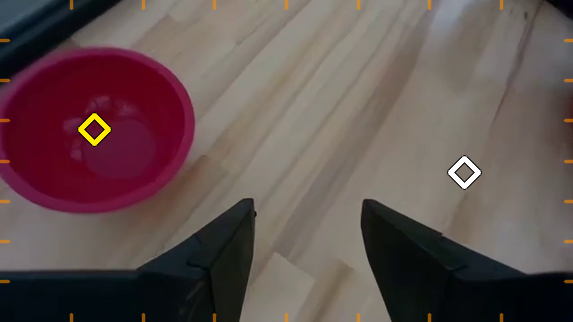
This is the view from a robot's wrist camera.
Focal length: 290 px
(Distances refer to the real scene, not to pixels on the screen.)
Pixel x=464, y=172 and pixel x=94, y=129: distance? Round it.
approx. 36 cm
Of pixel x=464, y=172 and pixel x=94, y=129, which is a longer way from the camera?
pixel x=464, y=172
